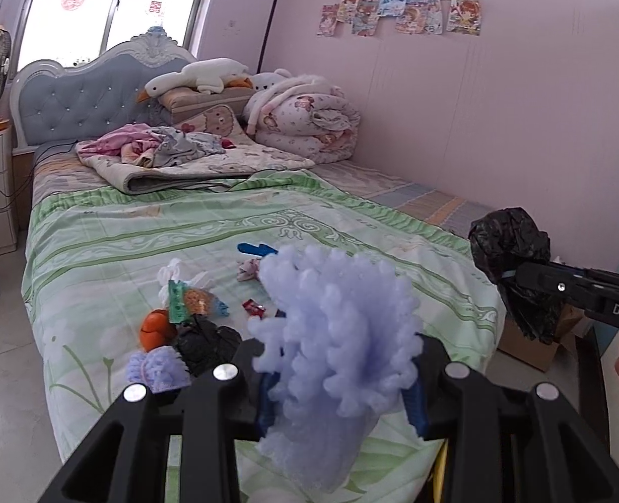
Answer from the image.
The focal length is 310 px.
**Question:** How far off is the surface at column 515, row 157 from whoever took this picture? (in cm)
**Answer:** 133.0 cm.

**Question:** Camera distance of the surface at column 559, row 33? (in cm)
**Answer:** 92.2 cm.

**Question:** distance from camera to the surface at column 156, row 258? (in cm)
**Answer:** 52.1 cm.

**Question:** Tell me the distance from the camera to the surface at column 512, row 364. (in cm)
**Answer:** 114.0 cm.

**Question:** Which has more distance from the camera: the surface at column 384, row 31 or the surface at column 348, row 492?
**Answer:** The surface at column 384, row 31.

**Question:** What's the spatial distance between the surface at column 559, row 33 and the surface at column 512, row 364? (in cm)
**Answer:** 177.1 cm.

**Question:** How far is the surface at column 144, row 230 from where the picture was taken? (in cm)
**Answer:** 60.3 cm.

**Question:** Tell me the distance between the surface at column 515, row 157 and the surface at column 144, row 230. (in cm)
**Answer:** 168.2 cm.

